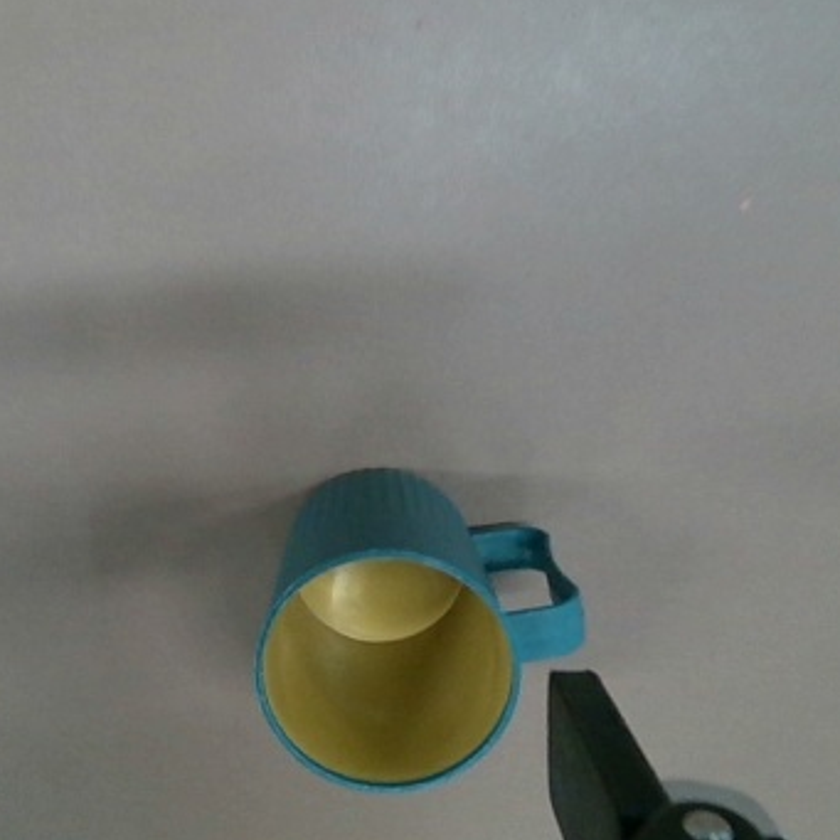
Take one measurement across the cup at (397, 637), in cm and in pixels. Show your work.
Physical span ≈ 8.2 cm
Edges: (276, 583), (519, 692)
Span in pixels = √((519 - 276)² + (692 - 583)²) = 266 px
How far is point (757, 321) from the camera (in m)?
0.363
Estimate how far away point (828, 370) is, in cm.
36.5
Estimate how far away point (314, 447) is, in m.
0.379
